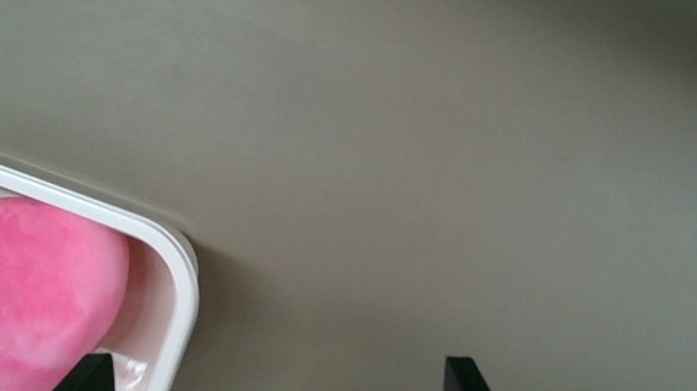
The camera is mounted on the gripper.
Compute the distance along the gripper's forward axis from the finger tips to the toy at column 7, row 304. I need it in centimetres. 23.8 centimetres
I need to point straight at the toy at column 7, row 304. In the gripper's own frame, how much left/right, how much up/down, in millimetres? 217 millimetres to the left; 69 millimetres down
